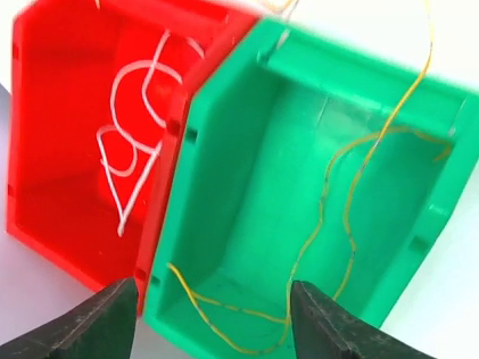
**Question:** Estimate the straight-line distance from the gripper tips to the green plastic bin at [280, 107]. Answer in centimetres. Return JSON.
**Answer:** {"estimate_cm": 15.1}

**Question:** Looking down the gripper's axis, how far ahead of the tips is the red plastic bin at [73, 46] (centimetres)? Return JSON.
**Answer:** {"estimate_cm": 17.9}

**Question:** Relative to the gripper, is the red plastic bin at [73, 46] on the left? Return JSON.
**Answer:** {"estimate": true}

